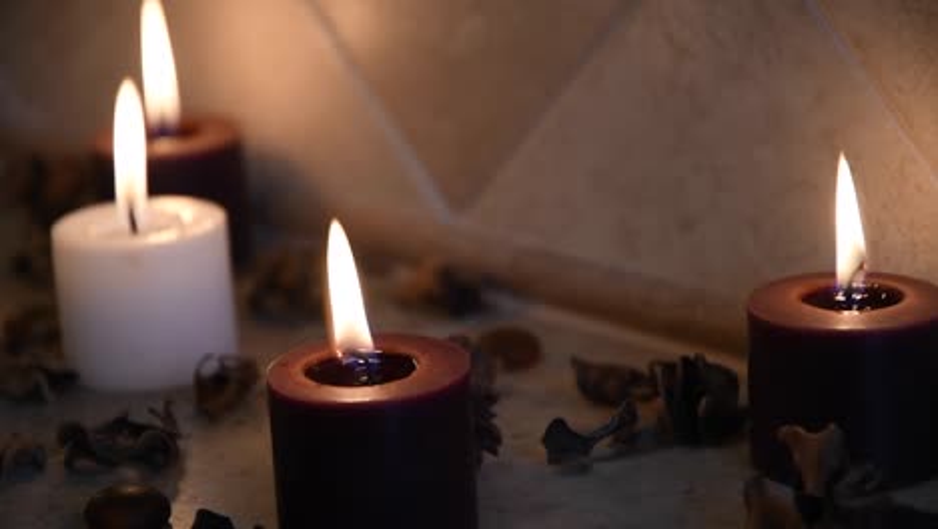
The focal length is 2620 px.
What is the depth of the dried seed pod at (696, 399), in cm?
63.6
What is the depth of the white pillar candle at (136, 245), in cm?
70.3
